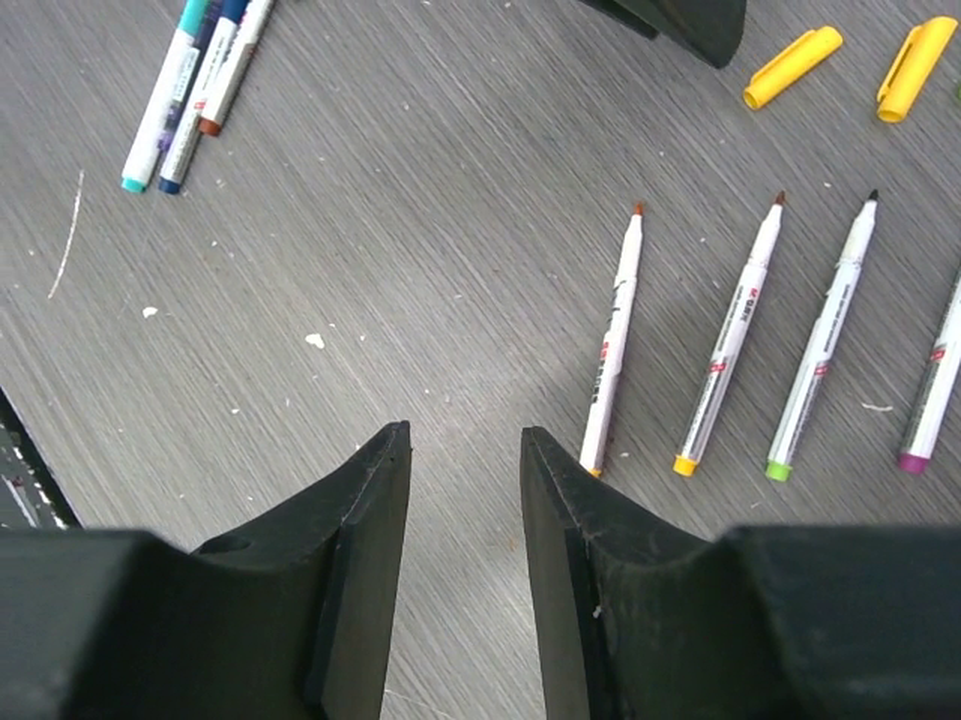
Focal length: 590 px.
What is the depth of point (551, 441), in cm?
13.0
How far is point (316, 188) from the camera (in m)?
0.316
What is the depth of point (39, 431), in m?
0.358
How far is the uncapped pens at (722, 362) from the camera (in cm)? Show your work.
Physical span ≈ 13.6 cm
Endpoints: (682, 476), (783, 192)
Span in pixels = √((783 − 682)² + (476 − 192)²) = 301 px
Depth = focal length × physical span / span in pixels = 590 × 13.6 / 301 = 26.7 cm
